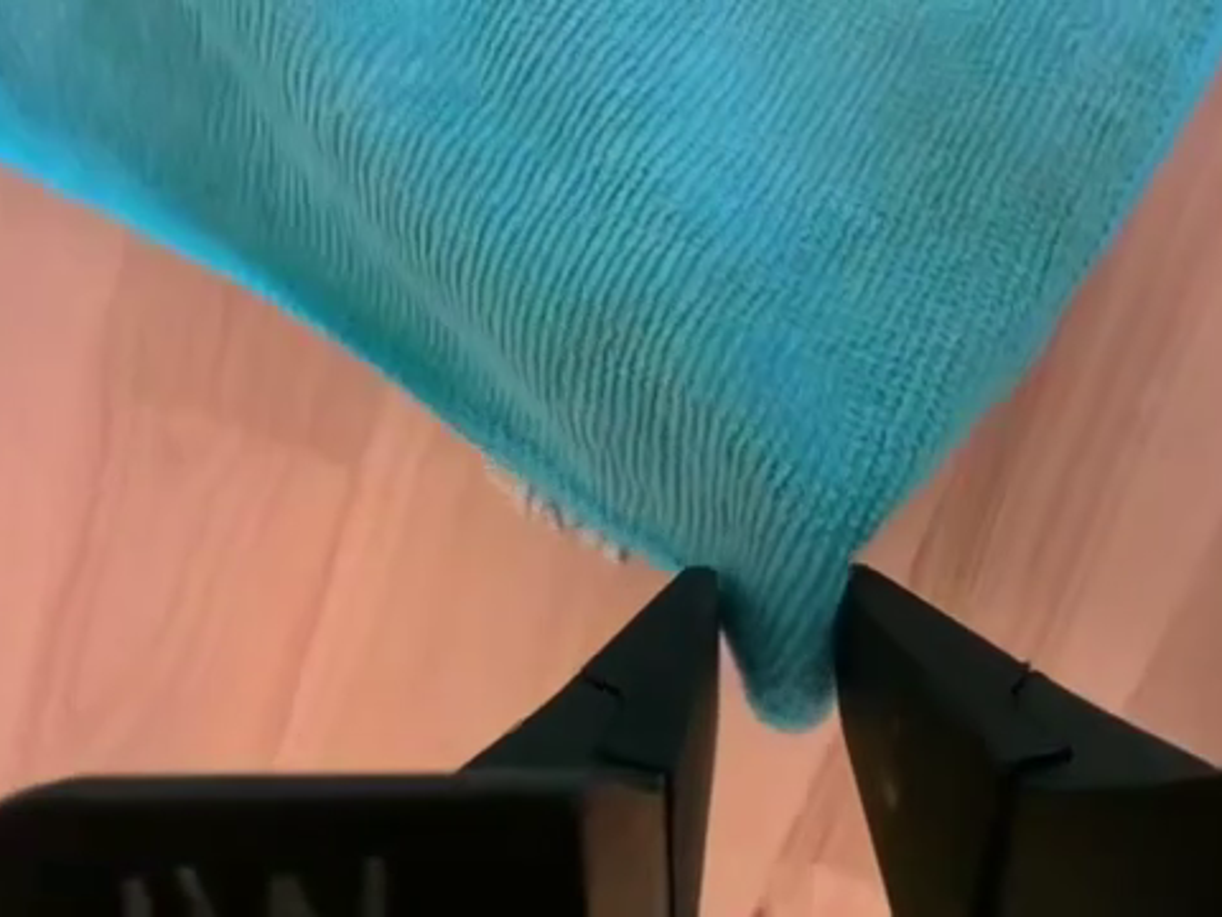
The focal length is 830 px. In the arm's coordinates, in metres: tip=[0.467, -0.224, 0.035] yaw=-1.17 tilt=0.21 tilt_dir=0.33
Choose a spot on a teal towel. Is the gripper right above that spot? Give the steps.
Teal towel: pixel (698, 230)
Where the gripper would land: (765, 600)
Error right in the picture ≈ -0.008 m
Error up in the picture ≈ 0.052 m
Picture right, in the arm's axes = (cos(yaw), sin(yaw)) = (cos(-1.17), sin(-1.17)) = (0.390, -0.921)
Picture up, in the arm's axes = (-sin(yaw), cos(yaw)) = (0.921, 0.390)
Move = error right × picture right + error up × picture up = -0.008 × (0.390, -0.921) + 0.052 × (0.921, 0.390) = (0.045, 0.028) m
Target = tip + move = (0.467, -0.224) + (0.045, 0.028) = (0.512, -0.196) m
Distance to move = √(0.045² + 0.028²) = 0.053 m
Lined up (within 0.02 m)? 0.053 ≥ 0.02, so no
